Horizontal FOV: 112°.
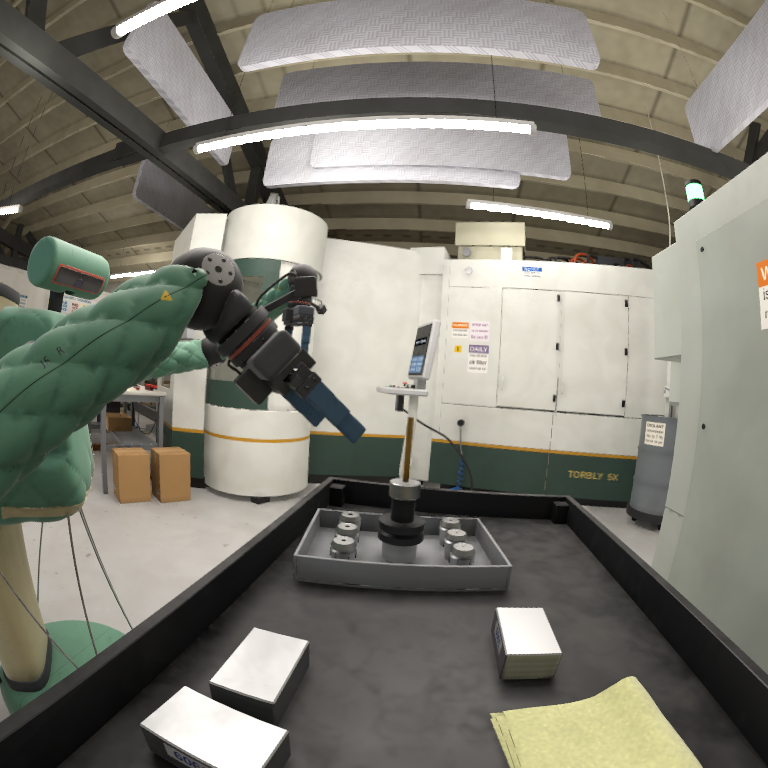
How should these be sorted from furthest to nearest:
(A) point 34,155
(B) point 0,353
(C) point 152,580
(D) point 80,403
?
(A) point 34,155 > (C) point 152,580 > (B) point 0,353 > (D) point 80,403

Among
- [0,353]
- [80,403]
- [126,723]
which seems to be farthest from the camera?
[0,353]

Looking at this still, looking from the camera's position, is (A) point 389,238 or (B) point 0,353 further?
(A) point 389,238

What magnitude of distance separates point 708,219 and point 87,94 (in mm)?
3376

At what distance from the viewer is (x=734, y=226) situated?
53.6cm

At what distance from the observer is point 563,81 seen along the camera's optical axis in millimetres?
2243

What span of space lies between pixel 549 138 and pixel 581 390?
2478 mm

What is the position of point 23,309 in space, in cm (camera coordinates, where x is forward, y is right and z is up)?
(57.0, -76.0, 15.7)

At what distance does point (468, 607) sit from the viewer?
0.382m

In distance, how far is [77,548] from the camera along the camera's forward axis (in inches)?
64.51

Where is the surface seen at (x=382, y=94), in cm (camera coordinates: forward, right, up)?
(244.5, -1.2, 221.9)

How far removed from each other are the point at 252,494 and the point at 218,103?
12.603ft

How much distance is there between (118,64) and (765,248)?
19.781 feet

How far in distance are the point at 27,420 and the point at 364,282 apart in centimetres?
385.6

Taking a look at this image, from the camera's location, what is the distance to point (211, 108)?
296.7cm

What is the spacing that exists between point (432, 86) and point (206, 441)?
347.5 centimetres

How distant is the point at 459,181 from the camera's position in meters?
3.197

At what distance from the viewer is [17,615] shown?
20.74 inches

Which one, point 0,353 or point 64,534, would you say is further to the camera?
point 64,534

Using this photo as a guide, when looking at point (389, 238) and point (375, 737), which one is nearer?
point (375, 737)

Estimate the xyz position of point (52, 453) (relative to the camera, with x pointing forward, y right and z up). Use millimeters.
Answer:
(605, -691, -145)

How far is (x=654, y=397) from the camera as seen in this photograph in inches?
125.05

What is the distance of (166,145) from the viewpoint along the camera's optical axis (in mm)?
2516
